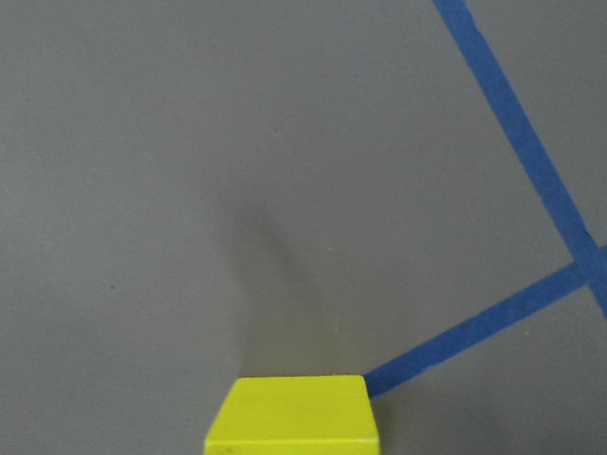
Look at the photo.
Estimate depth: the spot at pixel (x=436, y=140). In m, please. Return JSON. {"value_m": 0.167}
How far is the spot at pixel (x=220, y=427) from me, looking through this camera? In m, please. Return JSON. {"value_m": 0.132}
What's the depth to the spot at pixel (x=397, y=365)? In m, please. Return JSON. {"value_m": 0.170}
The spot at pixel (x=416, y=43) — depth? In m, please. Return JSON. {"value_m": 0.166}
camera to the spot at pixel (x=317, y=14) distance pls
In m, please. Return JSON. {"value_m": 0.166}
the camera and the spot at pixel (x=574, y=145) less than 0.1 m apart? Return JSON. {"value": false}
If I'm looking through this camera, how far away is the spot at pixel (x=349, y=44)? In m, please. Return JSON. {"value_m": 0.166}
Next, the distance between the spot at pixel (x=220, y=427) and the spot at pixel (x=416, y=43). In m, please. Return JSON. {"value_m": 0.150}
